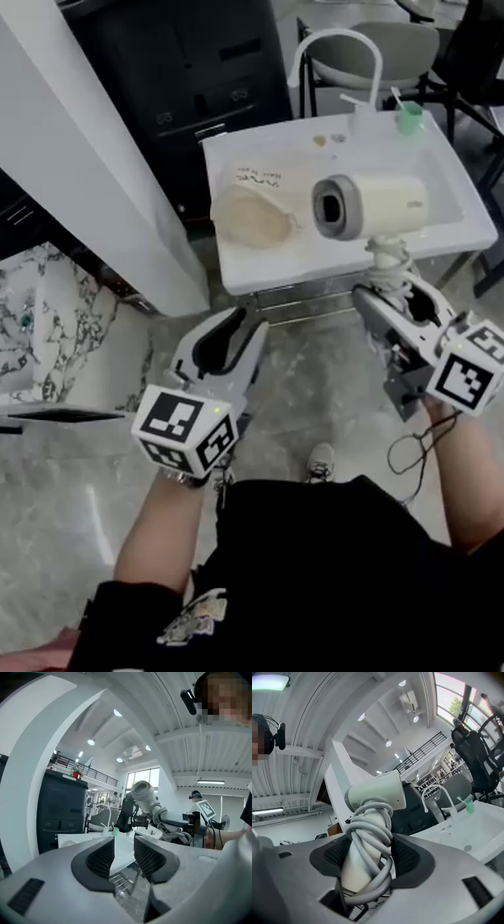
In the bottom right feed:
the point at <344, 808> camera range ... 162 centimeters
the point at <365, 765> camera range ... 626 centimeters
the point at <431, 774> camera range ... 522 centimeters
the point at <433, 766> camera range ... 550 centimeters
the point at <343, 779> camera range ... 82 centimeters
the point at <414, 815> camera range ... 77 centimeters
